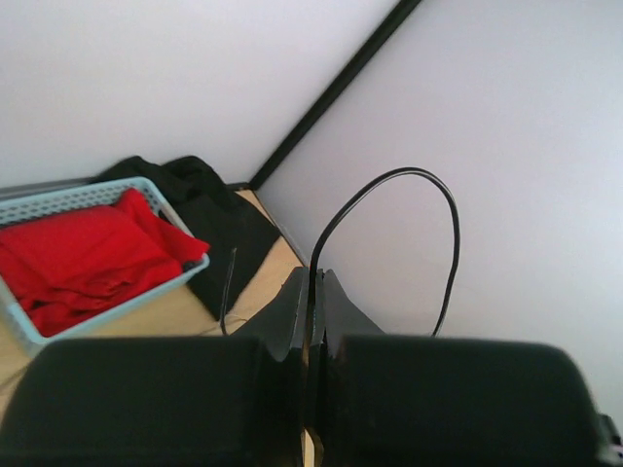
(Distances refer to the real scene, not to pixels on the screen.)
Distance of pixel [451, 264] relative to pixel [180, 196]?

59.6 cm

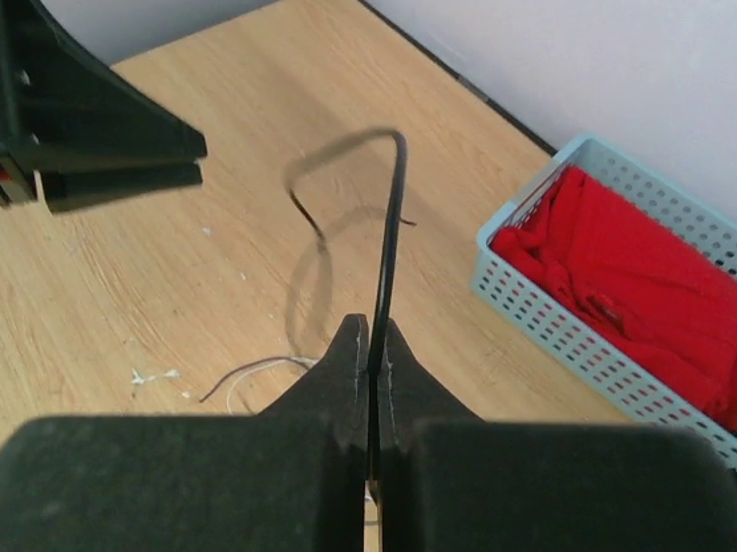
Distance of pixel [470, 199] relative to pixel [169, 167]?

38.6 cm

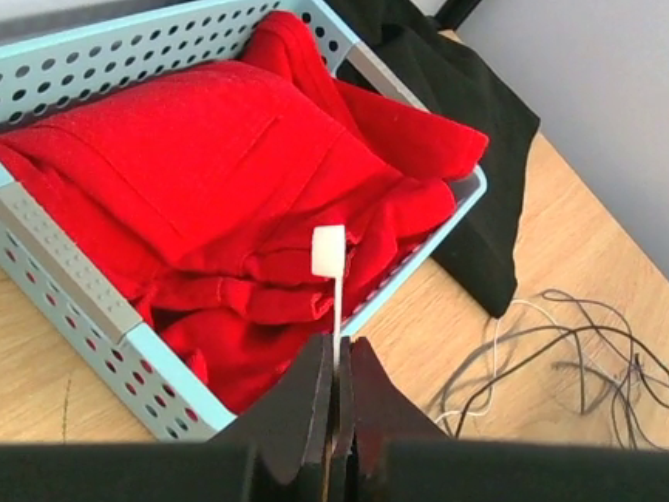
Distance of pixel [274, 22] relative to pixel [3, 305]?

26.2 cm

